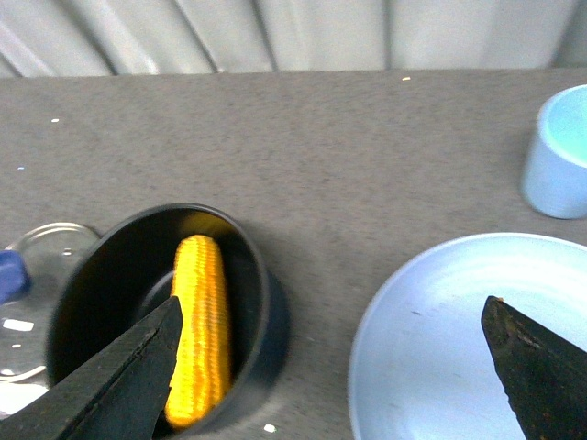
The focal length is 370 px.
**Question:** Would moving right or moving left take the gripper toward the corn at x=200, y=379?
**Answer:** left

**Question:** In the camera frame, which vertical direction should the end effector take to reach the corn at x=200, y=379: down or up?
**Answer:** down

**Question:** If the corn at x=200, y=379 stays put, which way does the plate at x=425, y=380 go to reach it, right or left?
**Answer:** left

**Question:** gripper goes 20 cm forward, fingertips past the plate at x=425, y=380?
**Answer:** Yes.

